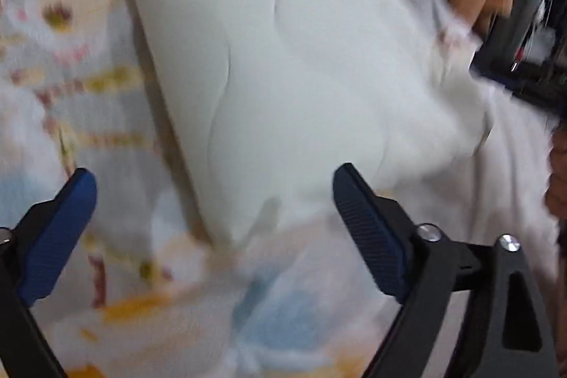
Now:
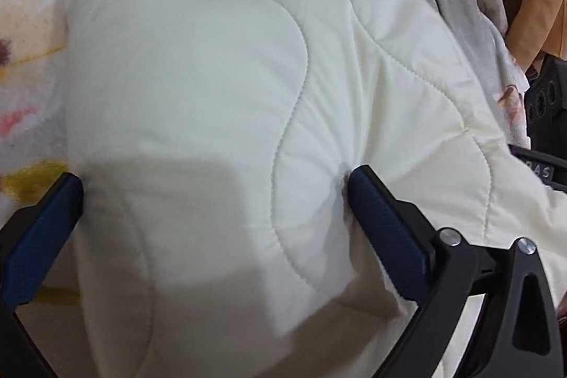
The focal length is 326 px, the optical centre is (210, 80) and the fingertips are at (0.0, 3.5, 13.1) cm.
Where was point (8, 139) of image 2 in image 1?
[82, 61]
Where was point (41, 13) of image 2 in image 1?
out of view
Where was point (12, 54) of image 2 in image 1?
[75, 13]
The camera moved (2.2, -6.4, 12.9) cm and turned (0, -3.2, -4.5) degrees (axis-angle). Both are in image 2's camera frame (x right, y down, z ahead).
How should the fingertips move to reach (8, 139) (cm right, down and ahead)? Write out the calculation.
In image 1: (82, 61)
Lens distortion: too large to triangulate
Estimated depth ~ 17.3 cm
Right of the camera ~ -12.7 cm
Down from the camera ~ 3.7 cm
From the fingertips = (right, down, depth) - fingertips = (-12.7, 3.7, 17.3) - (0.0, 3.5, 13.1) = (-12.7, 0.2, 4.2) cm
Between the fingers? no
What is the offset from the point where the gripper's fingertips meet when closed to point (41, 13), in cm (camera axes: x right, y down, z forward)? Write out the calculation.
In image 1: out of view, so can't triangulate
Estimated depth ~ 21.9 cm
Right of the camera ~ -12.8 cm
Down from the camera ~ -5.1 cm
From the fingertips = (right, down, depth) - fingertips = (-12.8, -5.1, 21.9) - (0.0, 3.5, 13.1) = (-12.8, -8.6, 8.8) cm
Between the fingers? no
